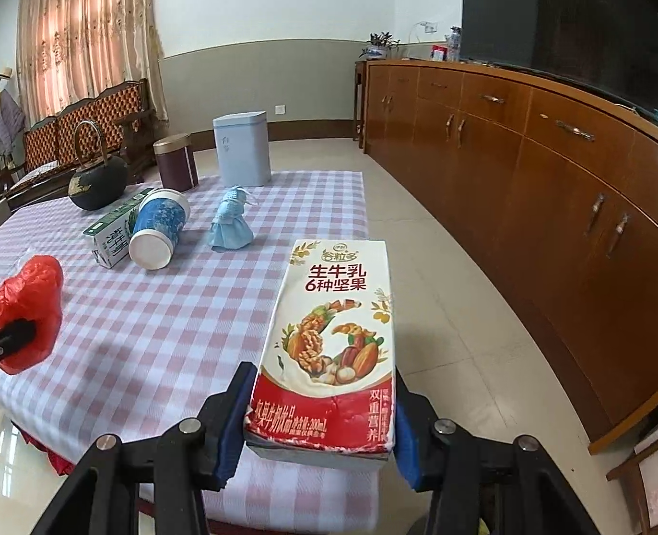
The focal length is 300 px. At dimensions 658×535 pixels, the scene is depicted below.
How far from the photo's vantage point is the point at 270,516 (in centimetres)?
12.4

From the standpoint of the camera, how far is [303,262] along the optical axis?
14.4 centimetres

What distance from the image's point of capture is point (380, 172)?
187.2 centimetres

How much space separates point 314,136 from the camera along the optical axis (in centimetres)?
259.9

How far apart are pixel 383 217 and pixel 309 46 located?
1.857 metres

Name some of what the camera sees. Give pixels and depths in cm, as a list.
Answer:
- red-and-white nut milk carton (336, 316): 11.8 cm

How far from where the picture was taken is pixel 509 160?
0.814 m

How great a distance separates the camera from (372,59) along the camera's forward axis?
6.561 ft

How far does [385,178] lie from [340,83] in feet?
4.061

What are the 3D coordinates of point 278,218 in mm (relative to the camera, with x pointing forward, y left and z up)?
(388, 67, 66)

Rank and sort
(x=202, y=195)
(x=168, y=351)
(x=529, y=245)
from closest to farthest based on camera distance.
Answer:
(x=168, y=351)
(x=202, y=195)
(x=529, y=245)

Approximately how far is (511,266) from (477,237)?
8.43 inches

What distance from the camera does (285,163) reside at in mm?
1989

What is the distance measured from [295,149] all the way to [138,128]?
52.88 inches

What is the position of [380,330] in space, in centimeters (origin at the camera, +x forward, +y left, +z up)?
(11.1, -2.0, -2.4)

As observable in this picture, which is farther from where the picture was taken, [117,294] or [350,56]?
[350,56]

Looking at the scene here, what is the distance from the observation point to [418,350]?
0.770 metres

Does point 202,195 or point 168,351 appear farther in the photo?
point 202,195
